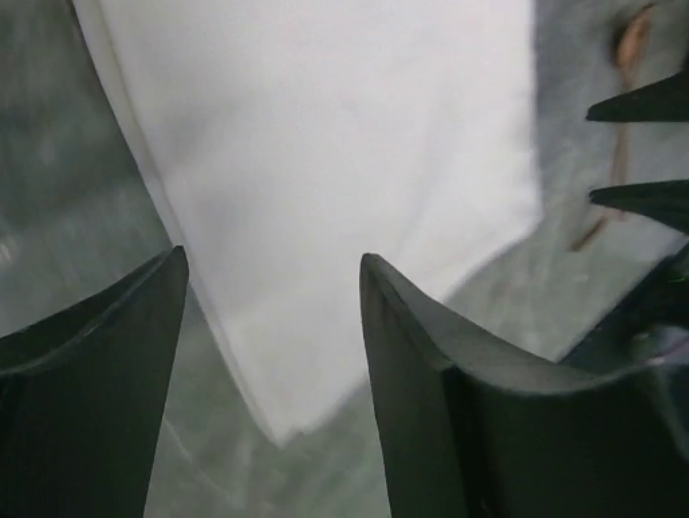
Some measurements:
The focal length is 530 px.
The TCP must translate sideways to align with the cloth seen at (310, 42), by 13 mm to the right.
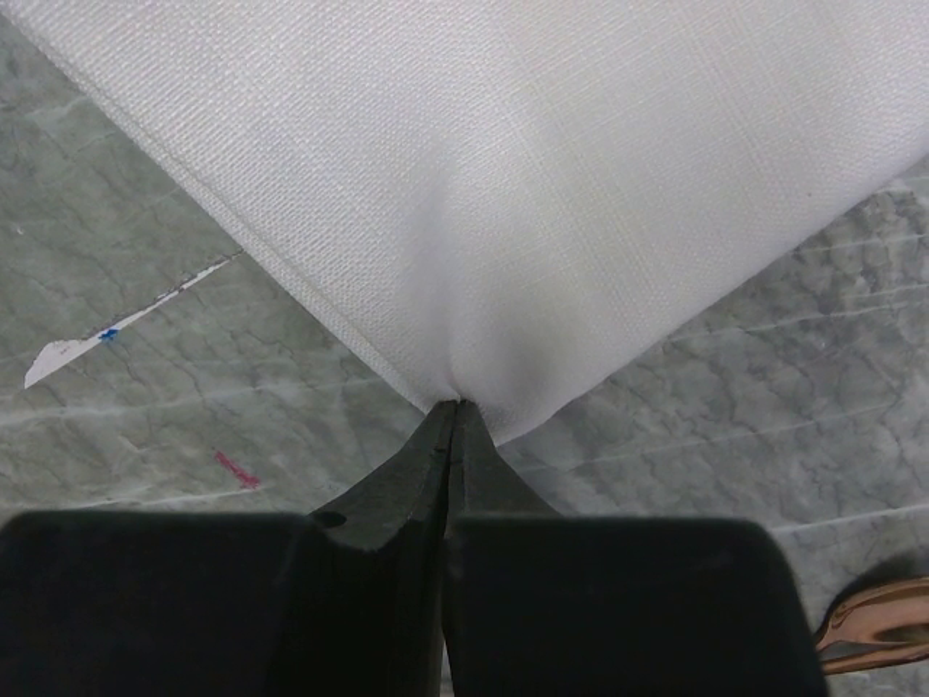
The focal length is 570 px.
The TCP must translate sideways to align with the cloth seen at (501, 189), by 11 mm to the right.
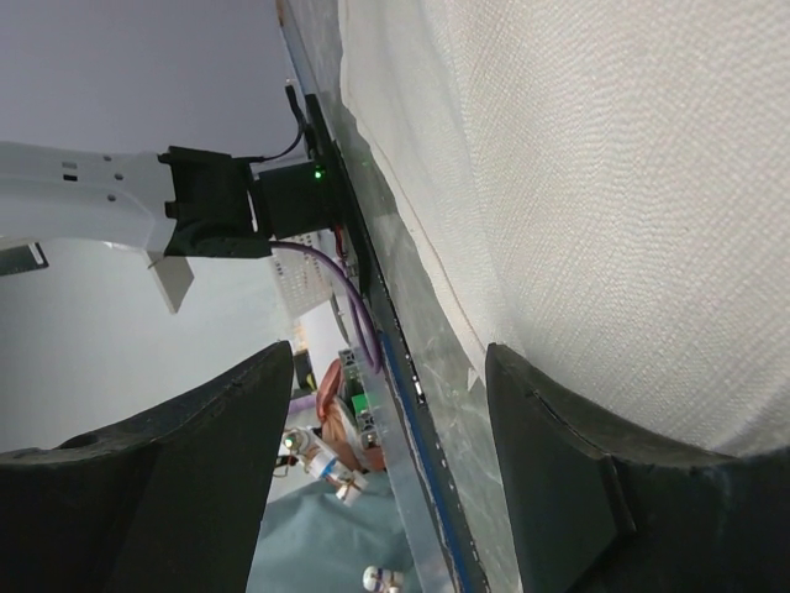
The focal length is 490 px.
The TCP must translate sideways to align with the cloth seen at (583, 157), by 37 mm to the right.
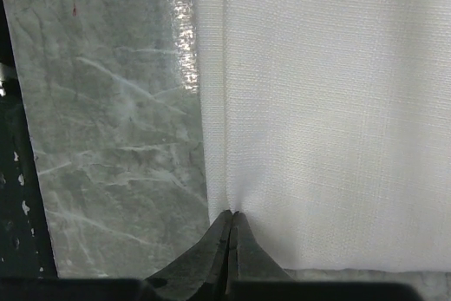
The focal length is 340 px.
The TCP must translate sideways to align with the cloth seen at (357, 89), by 51 mm to the right.
